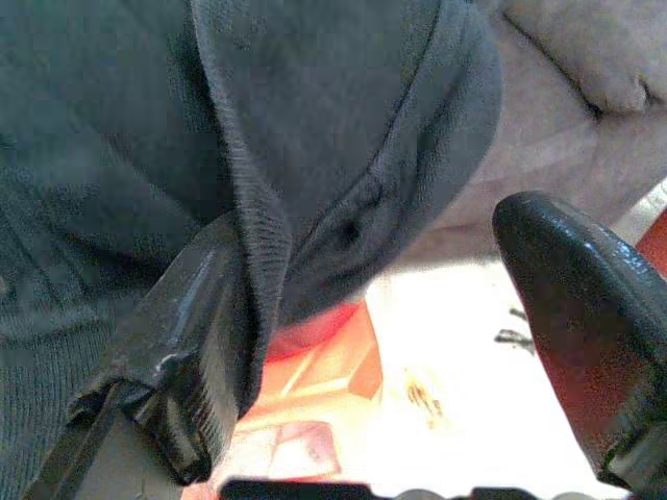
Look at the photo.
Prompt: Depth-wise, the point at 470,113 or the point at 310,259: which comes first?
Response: The point at 310,259

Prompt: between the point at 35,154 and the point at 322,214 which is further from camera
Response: The point at 322,214

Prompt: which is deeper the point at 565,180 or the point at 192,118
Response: The point at 565,180

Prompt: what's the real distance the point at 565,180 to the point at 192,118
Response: 28.4 inches

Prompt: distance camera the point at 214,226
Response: 3.2 inches

